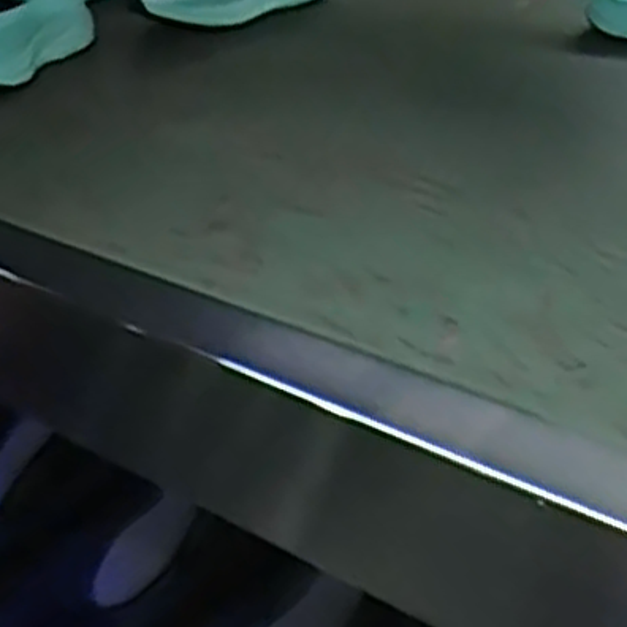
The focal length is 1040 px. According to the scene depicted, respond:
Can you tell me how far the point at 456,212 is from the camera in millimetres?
585

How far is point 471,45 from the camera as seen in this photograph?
0.874 metres

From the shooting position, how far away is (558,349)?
0.447 meters

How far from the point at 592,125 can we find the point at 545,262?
0.207 m

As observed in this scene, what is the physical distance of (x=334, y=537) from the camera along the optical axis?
0.814 metres

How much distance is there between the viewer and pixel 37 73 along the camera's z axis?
86.2 cm

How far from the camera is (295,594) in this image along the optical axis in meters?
0.903

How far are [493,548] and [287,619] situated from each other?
0.659 feet

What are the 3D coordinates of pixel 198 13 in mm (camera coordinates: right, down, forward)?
(-104, -272, 938)

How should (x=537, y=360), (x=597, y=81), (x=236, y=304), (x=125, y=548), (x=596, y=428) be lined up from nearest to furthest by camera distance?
(x=596, y=428)
(x=537, y=360)
(x=236, y=304)
(x=597, y=81)
(x=125, y=548)

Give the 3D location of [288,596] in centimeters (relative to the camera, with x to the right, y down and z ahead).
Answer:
(-2.0, 23.9, 90.4)

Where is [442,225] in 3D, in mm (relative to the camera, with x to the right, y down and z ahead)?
(71, -48, 567)

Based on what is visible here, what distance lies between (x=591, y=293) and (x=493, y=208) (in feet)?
0.383

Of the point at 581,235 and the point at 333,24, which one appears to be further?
the point at 333,24

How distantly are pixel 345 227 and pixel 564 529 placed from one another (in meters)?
0.339

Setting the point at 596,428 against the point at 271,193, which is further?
the point at 271,193

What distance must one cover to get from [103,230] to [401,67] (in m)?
0.355

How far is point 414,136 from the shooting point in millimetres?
705

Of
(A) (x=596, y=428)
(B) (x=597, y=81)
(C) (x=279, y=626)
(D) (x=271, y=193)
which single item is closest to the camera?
(A) (x=596, y=428)

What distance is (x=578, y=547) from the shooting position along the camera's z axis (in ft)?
2.560

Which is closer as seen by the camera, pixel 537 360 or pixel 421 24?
pixel 537 360

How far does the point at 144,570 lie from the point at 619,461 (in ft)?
2.212

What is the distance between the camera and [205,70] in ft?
2.857
